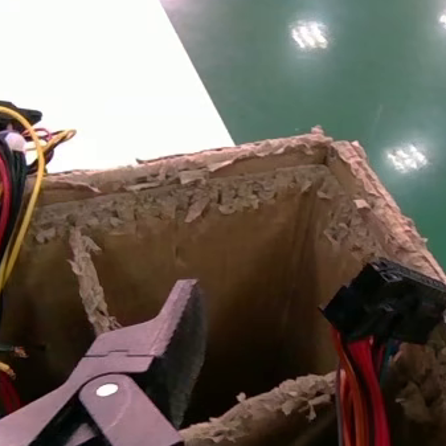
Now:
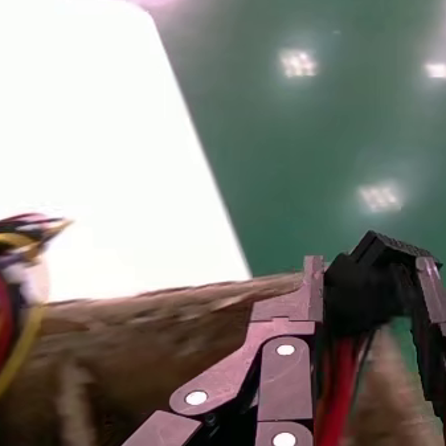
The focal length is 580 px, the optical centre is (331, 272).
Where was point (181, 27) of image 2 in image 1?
[188, 3]
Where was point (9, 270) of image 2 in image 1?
[7, 139]
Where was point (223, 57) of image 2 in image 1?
[232, 29]
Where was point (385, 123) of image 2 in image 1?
[403, 75]
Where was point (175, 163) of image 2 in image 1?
[187, 114]
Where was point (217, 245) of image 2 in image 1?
hidden
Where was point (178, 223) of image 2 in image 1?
hidden
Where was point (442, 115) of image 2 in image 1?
out of view
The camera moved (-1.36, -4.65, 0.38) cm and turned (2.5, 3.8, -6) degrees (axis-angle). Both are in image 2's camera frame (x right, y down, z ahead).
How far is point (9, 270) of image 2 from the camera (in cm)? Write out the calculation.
Match in image 1: (7, 139)
Lens distortion: small
Without the rotation = (7, 139) rotated by (-2.5, -3.8, 6) degrees = (-27, 125)
Disparity in y = 125 - 270 = -145 px
Pixels from centre = 125 - 272 = -147 px
Depth = (focal length × move down - pixels from centre × move ahead) / disparity = (580 × (-4.65) - (-147) × 0.38) / (-145) = (-2697 - (-55.86)) / (-145) = -2641.14 / (-145) = 18.2 cm
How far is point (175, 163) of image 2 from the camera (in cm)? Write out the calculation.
Match in image 1: (187, 114)
Lens distortion: small
Without the rotation = (187, 114) rotated by (-2.5, -3.8, 6) degrees = (164, 122)
Disparity in y = 122 - 163 = -41 px
Pixels from centre = 122 - 272 = -150 px
Depth = (focal length × move down - pixels from centre × move ahead) / disparity = (580 × (-4.65) - (-150) × 0.38) / (-41) = (-2697 - (-57)) / (-41) = -2640 / (-41) = 64.4 cm
